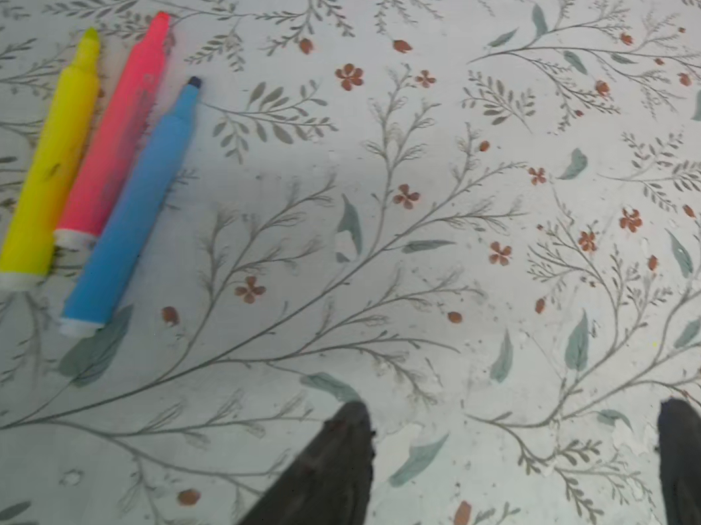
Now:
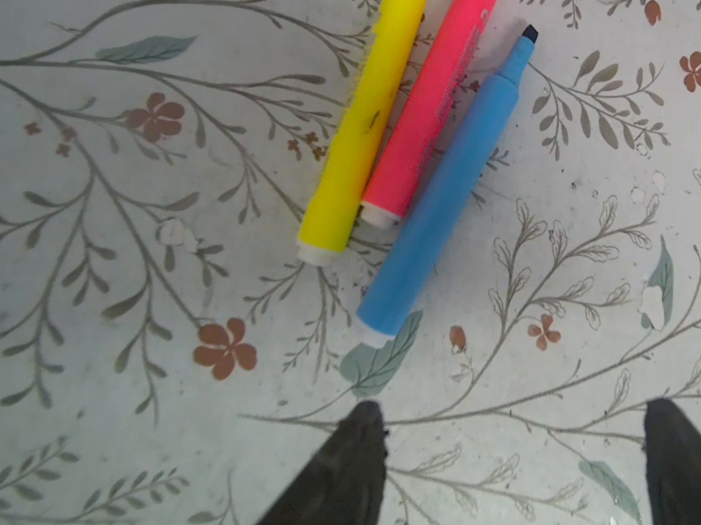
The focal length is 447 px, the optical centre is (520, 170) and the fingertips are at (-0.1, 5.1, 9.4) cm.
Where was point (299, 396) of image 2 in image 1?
[19, 403]
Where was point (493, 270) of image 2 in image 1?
[195, 257]
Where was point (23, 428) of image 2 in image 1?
out of view
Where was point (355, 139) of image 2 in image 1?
[38, 186]
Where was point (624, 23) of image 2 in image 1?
[283, 58]
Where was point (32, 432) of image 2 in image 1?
out of view
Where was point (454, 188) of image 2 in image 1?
[141, 202]
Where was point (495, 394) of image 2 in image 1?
[212, 348]
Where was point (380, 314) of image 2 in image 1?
[83, 310]
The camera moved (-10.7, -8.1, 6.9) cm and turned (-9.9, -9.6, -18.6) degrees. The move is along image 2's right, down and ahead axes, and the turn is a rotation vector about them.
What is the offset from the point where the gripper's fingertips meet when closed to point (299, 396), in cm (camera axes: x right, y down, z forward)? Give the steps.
In image 1: (19, 403)
Lens distortion: small
With the camera's turn undone = (19, 403) rotated by (9.9, 9.6, 18.6) degrees = (150, 161)
Shift in y = 161 - 396 = -235 px
Pixels from centre = 161 - 170 = -9 px
Depth = (focal length * move down - pixels from centre * move ahead) / shift = (447 * (-8.1) - (-9) * 6.9) / (-235) = (-3620.7 - (-62.1)) / (-235) = -3558.6 / (-235) = 15.1 cm
Right of the camera: about -7.4 cm
Down from the camera: about 7.2 cm
Offset = (right, down, depth) - fingertips = (-7.4, 7.2, 15.1) - (-0.1, 5.1, 9.4) = (-7.3, 2.1, 5.7) cm
Between the fingers? no
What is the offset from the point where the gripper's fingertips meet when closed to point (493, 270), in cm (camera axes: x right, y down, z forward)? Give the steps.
In image 1: (195, 257)
Lens distortion: small
With the camera's turn undone = (195, 257) rotated by (9.9, 9.6, 18.6) degrees = (299, 89)
Shift in x = 299 - 493 = -194 px
Pixels from centre = 299 - 520 = -221 px
Depth = (focal length * move right - pixels from centre * move ahead) / shift = (447 * (-10.7) - (-221) * 6.9) / (-194) = (-4782.9 - (-1524.9)) / (-194) = -3258 / (-194) = 16.8 cm
Right of the camera: about -1.0 cm
Down from the camera: about 3.5 cm
Offset = (right, down, depth) - fingertips = (-1.0, 3.5, 16.8) - (-0.1, 5.1, 9.4) = (-0.9, -1.6, 7.4) cm
Between the fingers? no
